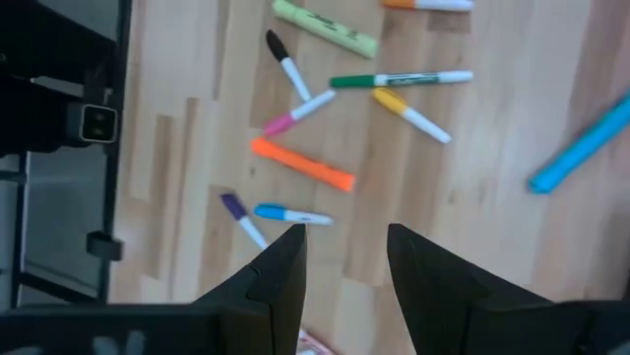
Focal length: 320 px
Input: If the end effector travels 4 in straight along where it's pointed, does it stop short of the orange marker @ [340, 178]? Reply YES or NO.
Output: YES
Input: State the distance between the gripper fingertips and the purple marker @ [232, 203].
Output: around 11.1 in
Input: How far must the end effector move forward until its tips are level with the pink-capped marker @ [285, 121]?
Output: around 9.8 in
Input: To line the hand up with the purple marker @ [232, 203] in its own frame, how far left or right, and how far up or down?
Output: 4.2 in left; 3.9 in down
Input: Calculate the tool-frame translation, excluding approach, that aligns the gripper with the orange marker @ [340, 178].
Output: 0.5 in right; 2.3 in down
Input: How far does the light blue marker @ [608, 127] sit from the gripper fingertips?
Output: around 11.1 in
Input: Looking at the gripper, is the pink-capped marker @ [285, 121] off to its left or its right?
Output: left
